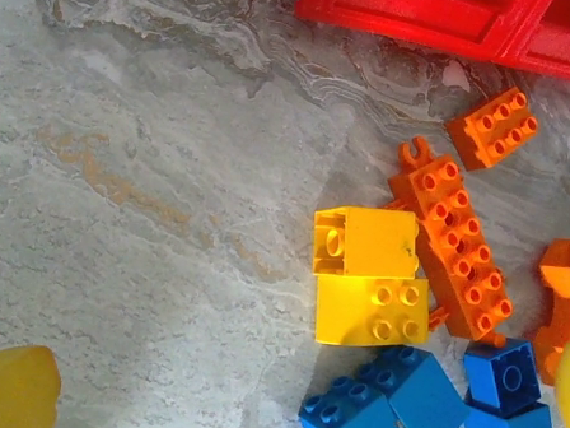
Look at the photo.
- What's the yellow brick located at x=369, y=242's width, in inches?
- Roughly 1.2in.
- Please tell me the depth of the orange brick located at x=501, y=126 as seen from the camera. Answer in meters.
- Around 0.288m.
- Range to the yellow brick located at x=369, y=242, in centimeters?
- Somewhere near 22.6cm.
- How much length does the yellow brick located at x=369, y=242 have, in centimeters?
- It's 4.8cm long.
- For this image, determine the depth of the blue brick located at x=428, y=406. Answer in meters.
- The depth is 0.228m.
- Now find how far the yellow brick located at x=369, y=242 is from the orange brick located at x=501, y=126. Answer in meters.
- Somewhere around 0.122m.
